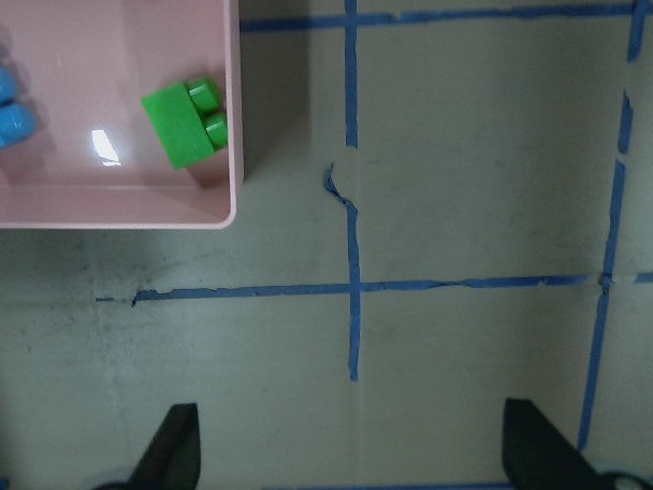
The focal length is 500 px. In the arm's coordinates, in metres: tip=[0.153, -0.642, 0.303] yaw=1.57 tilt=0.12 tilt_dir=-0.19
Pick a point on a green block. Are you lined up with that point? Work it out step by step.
Green block: at (191, 132)
Going straight down, the gripper lands at: (332, 225)
Gap right in the picture ≈ -0.114 m
Gap up in the picture ≈ 0.088 m
Picture right, in the arm's axes = (cos(yaw), sin(yaw)) = (cos(1.57), sin(1.57)) = (0.001, 1.000)
Picture up, in the arm's axes = (-sin(yaw), cos(yaw)) = (-1.000, 0.001)
Move = gap right · picture right + gap up · picture up = -0.114 · (0.001, 1.000) + 0.088 · (-1.000, 0.001) = (-0.088, -0.114) m
Target = tip + move = (0.153, -0.642) + (-0.088, -0.114) = (0.065, -0.756) m
Length of the move = √((-0.088)² + (-0.114)²) = 0.144 m
Lined up (within 0.02 m)? 0.144 ≥ 0.02, so no
